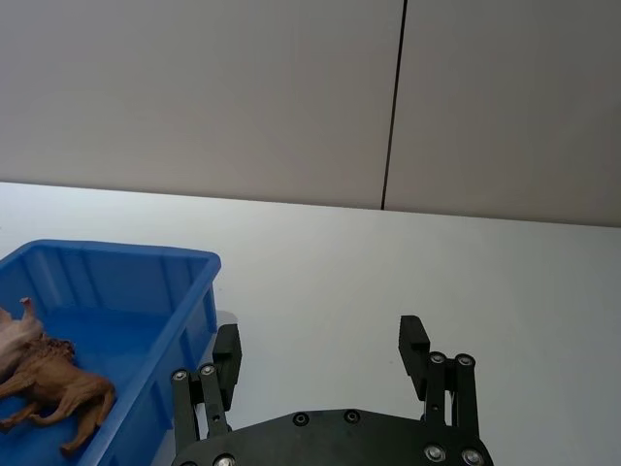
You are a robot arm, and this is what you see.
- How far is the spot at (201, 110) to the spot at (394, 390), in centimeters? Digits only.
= 43.4
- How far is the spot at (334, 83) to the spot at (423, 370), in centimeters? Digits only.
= 41.8
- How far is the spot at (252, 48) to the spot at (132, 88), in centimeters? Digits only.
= 18.3
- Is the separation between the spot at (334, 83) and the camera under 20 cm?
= no
